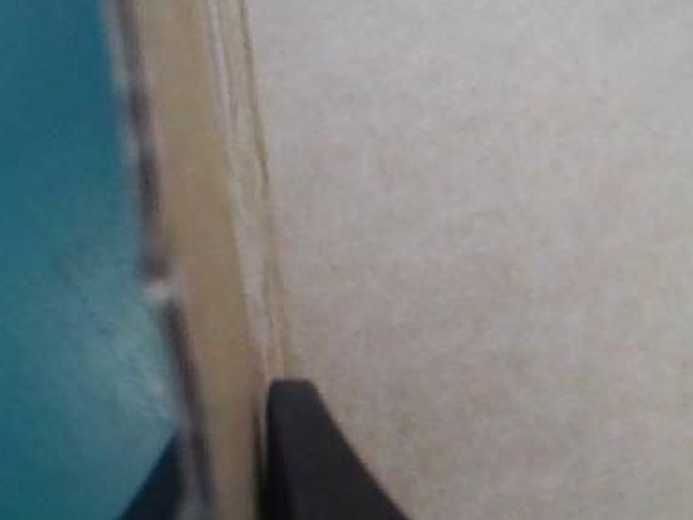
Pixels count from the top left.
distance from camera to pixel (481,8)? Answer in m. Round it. Pixel (481,8) sits about 0.20 m away.
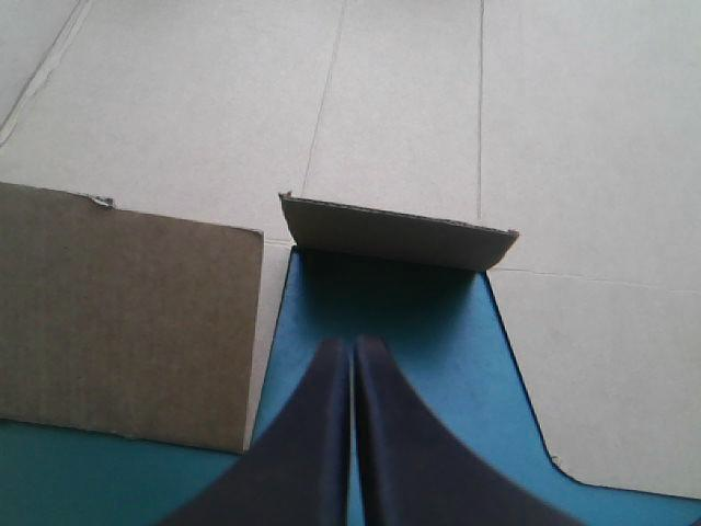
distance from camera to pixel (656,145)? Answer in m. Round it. Pixel (656,145) sits about 0.34 m away.
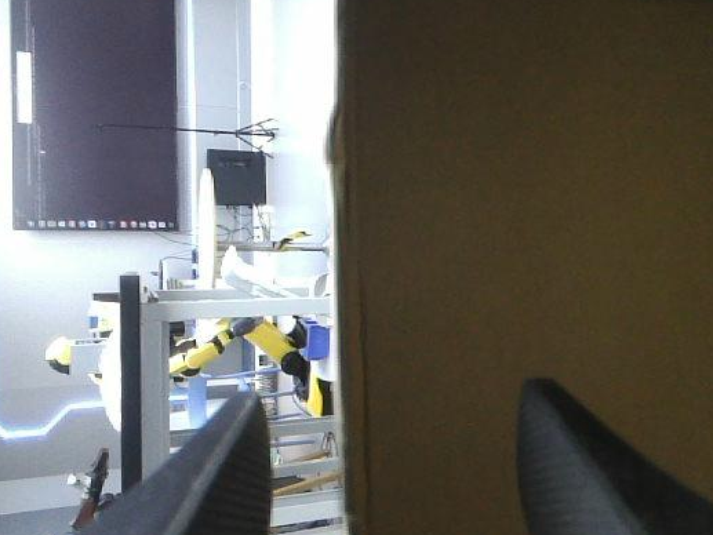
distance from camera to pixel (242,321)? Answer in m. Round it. Pixel (242,321) sits about 3.69 m away.
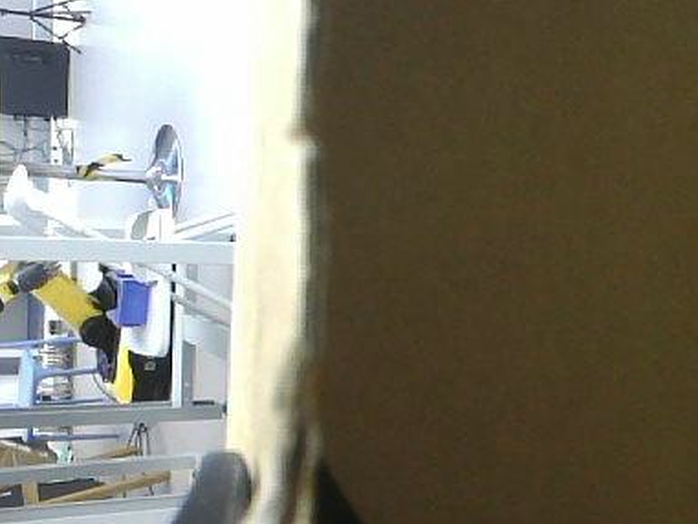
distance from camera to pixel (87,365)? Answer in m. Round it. Pixel (87,365) sits about 4.59 m away.
